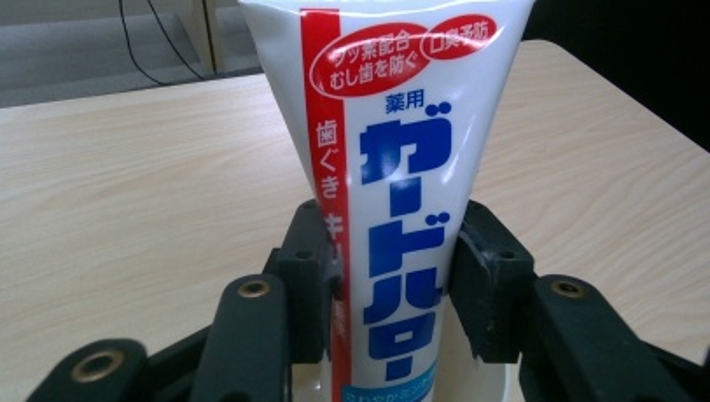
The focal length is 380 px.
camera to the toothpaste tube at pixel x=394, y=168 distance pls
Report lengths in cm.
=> about 7.7cm
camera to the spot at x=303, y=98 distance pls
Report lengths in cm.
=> about 7.2cm
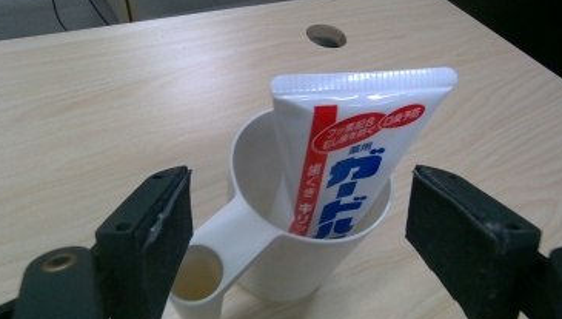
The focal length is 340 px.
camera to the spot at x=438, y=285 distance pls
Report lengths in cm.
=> about 23.0cm
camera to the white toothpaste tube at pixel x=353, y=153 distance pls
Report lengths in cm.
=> about 11.5cm
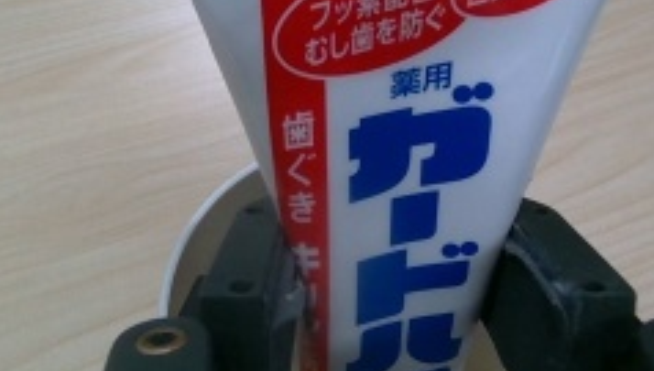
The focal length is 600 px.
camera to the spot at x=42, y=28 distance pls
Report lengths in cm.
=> about 28.5cm
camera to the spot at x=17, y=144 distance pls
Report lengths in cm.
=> about 24.3cm
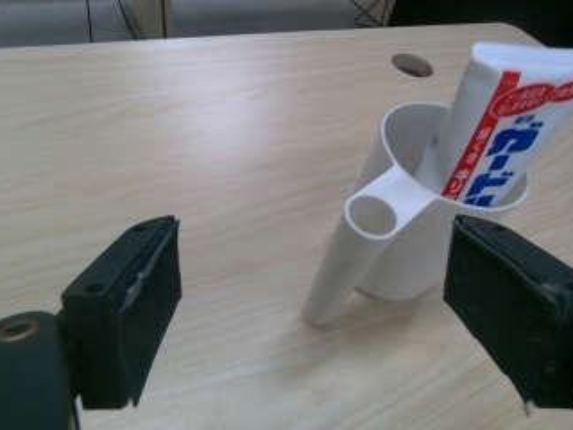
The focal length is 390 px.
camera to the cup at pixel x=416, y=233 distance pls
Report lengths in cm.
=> about 18.7cm
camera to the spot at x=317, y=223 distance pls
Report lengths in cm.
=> about 27.5cm
